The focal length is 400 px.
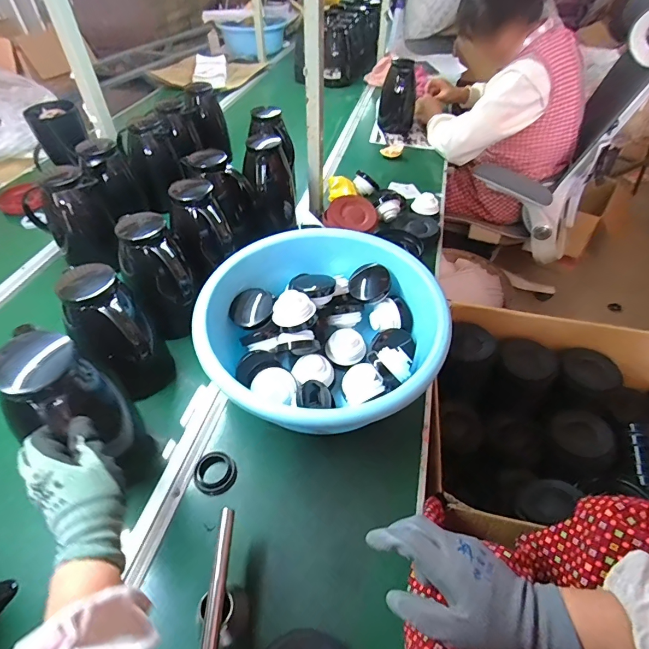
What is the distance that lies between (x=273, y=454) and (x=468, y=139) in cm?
115.4

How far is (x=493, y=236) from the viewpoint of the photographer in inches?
59.61

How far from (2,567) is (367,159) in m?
1.358

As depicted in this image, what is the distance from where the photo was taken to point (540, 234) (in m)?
1.373

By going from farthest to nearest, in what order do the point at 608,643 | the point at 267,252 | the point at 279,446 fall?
1. the point at 267,252
2. the point at 279,446
3. the point at 608,643

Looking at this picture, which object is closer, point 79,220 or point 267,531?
point 267,531

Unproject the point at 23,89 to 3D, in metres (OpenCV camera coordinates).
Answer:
(-0.907, -0.706, 1.206)

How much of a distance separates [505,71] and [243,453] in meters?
1.206

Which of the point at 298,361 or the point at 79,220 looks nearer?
the point at 298,361

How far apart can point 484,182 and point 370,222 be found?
0.623 meters

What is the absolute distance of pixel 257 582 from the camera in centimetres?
48.8

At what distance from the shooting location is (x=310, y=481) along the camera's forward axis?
60.4 centimetres

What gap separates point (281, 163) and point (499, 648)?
870 mm

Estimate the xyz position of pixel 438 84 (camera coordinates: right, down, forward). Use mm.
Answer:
(418, -877, 1463)

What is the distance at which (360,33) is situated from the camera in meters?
1.772

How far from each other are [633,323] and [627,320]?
2.93 inches

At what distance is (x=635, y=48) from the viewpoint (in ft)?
3.595

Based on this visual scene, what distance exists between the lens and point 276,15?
2077mm

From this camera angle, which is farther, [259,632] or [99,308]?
[99,308]

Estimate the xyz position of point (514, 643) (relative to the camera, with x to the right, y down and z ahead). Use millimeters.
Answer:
(159, 267, 335)

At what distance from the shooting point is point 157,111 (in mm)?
1001

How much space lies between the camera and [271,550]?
0.519m

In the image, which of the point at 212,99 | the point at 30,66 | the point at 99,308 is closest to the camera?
the point at 99,308
